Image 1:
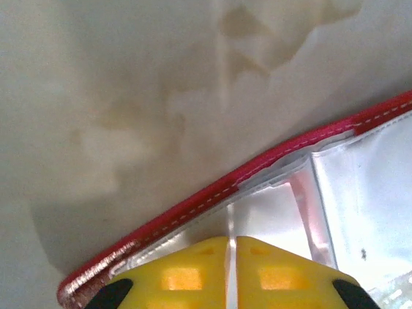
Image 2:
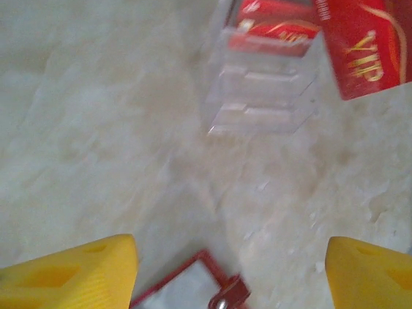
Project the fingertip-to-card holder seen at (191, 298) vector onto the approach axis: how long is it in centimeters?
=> 11.0
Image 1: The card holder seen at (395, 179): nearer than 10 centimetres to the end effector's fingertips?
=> yes
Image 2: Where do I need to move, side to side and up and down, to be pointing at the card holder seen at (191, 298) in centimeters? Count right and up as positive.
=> [-3.7, -17.7]
